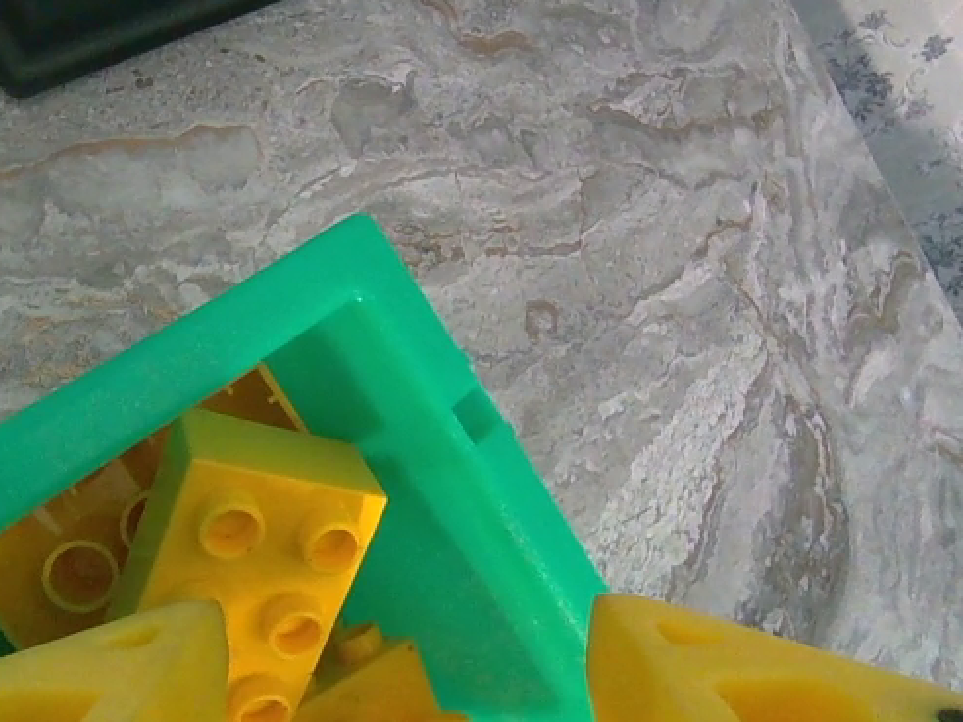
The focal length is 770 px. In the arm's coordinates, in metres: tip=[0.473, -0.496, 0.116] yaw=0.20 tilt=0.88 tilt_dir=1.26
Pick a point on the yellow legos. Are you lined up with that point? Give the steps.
Yellow legos: at (263, 546)
Spot straight below the gripper: (300, 627)
Offset right in the picture ≈ -0.008 m
Offset up in the picture ≈ 0.013 m
Picture right, in the arm's axes = (cos(yaw), sin(yaw)) = (cos(0.20), sin(0.20)) = (0.980, 0.199)
Picture up, in the arm's axes = (-sin(yaw), cos(yaw)) = (-0.199, 0.980)
Move = offset right * picture right + offset up * picture up = -0.008 * (0.980, 0.199) + 0.013 * (-0.199, 0.980) = (-0.010, 0.011) m
New position = tip + move = (0.473, -0.496) + (-0.010, 0.011) = (0.463, -0.485) m
Distance to move = sqrt((-0.010)^2 + 0.011^2) = 0.015 m
Lined up (within 0.02 m)? 0.015 < 0.02, so yes
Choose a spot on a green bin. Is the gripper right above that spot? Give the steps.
Green bin: at (403, 350)
Spot straight below the gripper: (300, 627)
Offset right in the picture ≈ 0.005 m
Offset up in the picture ≈ 0.040 m
Picture right, in the arm's axes = (cos(yaw), sin(yaw)) = (cos(0.20), sin(0.20)) = (0.980, 0.199)
Picture up, in the arm's axes = (-sin(yaw), cos(yaw)) = (-0.199, 0.980)
Move = offset right * picture right + offset up * picture up = 0.005 * (0.980, 0.199) + 0.040 * (-0.199, 0.980) = (-0.003, 0.040) m
New position = tip + move = (0.473, -0.496) + (-0.003, 0.040) = (0.470, -0.456) m
Distance to move = sqrt((-0.003)^2 + 0.040^2) = 0.040 m
Lined up (within 0.02 m)? 0.040 >= 0.02, so no
